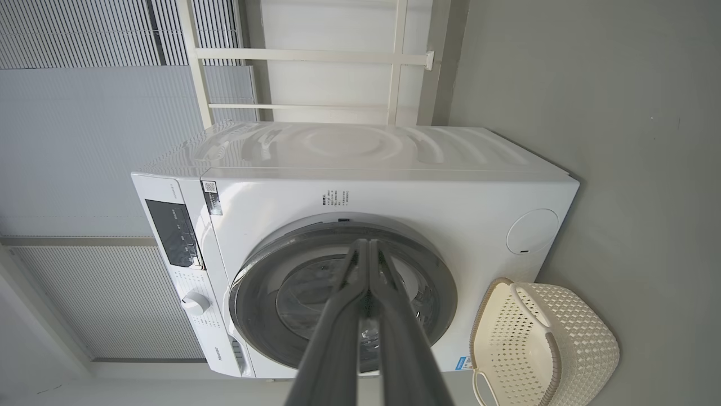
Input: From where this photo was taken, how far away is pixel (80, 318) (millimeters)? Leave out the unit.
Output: 1687
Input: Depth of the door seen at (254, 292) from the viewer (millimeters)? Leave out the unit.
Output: 517
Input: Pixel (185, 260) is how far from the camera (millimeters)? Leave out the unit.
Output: 522
